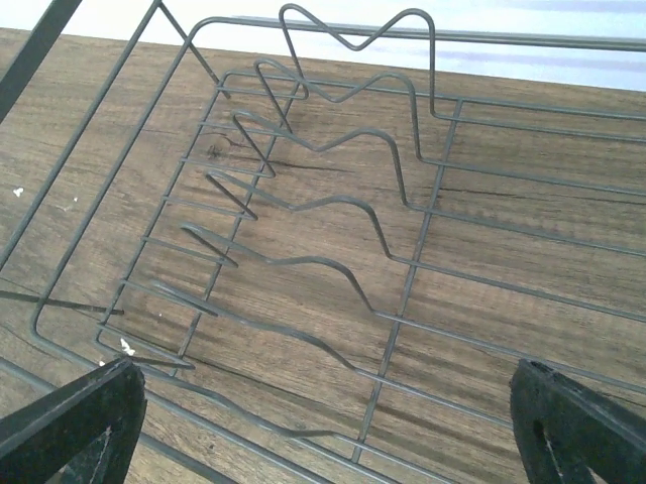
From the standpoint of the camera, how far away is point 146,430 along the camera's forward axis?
225 millimetres

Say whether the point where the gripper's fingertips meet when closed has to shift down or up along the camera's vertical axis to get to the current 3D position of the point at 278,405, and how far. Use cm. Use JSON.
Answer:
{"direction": "down", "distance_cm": 5.4}

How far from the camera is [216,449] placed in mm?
211

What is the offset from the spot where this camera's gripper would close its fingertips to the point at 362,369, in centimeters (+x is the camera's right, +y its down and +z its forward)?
(1.9, 2.8, 9.7)

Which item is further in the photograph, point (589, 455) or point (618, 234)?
point (618, 234)

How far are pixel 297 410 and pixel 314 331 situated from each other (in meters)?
0.043

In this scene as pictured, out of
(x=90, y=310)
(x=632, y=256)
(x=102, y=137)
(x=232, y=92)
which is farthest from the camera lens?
(x=102, y=137)

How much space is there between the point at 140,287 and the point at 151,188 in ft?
0.255

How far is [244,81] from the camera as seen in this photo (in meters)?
0.303

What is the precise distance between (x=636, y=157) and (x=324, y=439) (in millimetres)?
223

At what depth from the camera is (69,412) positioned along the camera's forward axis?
0.068 meters

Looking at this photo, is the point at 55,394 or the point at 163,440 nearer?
the point at 55,394

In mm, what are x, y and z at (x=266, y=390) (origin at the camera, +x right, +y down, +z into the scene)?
(-30, 82, 215)

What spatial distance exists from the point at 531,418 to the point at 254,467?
16.3 cm

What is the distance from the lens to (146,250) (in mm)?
270

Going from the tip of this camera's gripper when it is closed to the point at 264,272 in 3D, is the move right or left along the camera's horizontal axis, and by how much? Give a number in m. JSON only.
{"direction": "left", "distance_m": 0.036}

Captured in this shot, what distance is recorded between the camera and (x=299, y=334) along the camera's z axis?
8.60 inches

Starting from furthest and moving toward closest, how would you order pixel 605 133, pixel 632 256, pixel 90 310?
pixel 90 310 > pixel 605 133 > pixel 632 256

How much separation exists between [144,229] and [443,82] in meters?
0.227

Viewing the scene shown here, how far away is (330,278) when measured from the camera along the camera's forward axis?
229mm

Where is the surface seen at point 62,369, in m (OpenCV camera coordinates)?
(-0.168, 0.083, 0.253)

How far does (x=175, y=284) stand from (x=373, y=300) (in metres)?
0.129

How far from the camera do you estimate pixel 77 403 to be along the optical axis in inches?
2.77

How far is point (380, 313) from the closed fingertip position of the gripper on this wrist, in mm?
108

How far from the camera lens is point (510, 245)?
0.210m

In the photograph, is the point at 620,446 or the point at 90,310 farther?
the point at 90,310

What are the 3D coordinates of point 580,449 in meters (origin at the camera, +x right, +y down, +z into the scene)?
(0.046, 0.037, 0.069)
